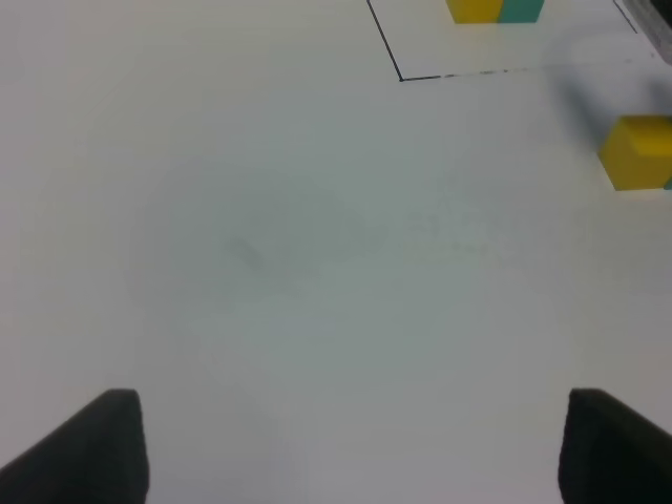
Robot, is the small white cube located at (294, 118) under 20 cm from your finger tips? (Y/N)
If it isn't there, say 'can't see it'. can't see it
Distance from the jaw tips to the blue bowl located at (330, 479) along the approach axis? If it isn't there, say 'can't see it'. can't see it
